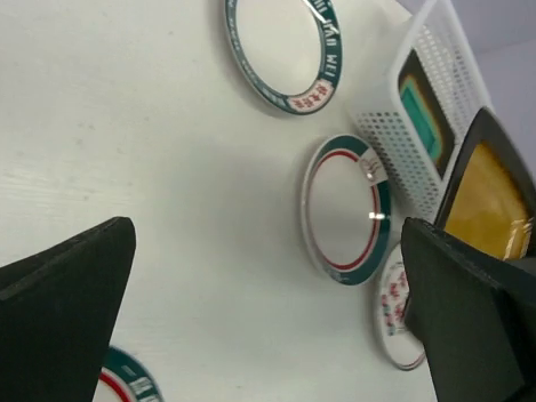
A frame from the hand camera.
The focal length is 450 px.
How far past the fingertips, in the pointing direction, is the plate located at (282, 27)?
A: 39.0 centimeters
B: 82.2 centimeters
A
In the left-right direction, how far is the plate located at (282, 27) from the fingers in cm?
0.5 centimeters to the right
